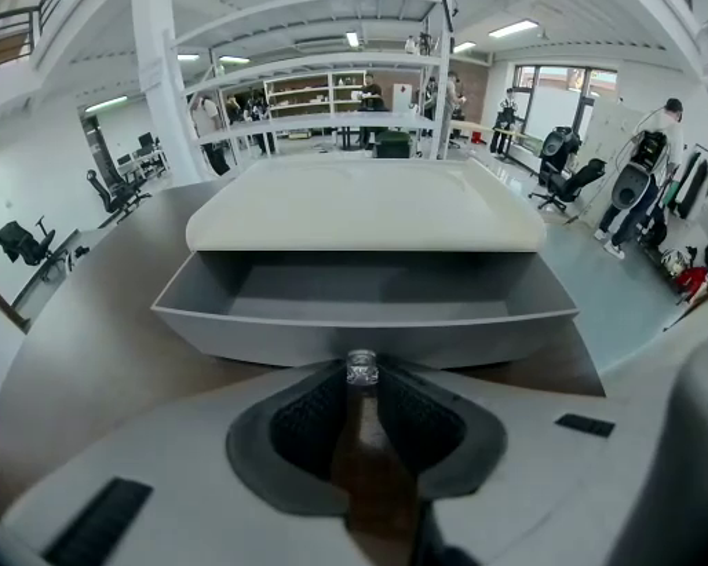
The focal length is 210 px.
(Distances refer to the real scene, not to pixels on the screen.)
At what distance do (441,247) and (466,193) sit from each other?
80 mm

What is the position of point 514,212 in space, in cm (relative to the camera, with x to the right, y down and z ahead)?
(12.5, -5.2, 13.1)

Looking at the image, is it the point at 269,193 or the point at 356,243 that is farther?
the point at 269,193

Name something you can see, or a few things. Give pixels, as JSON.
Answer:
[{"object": "half-open drawer", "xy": [361, 316]}]

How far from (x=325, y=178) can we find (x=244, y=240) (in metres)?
0.099

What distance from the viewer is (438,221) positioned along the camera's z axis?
0.124 metres

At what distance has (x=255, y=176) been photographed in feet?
0.588

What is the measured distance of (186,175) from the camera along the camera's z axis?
1391mm

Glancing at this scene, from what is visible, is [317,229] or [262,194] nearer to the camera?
[317,229]

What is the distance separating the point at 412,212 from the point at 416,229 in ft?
0.076

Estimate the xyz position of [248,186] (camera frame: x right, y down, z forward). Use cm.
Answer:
(-9.7, -8.7, 16.6)

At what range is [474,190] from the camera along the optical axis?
6.05 inches

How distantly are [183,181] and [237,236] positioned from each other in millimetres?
2134

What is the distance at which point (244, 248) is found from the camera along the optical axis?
0.124 metres

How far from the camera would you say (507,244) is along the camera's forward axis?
4.26 inches

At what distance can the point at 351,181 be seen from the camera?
171mm

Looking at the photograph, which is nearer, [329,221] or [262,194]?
[329,221]

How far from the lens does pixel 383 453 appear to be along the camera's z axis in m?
0.105
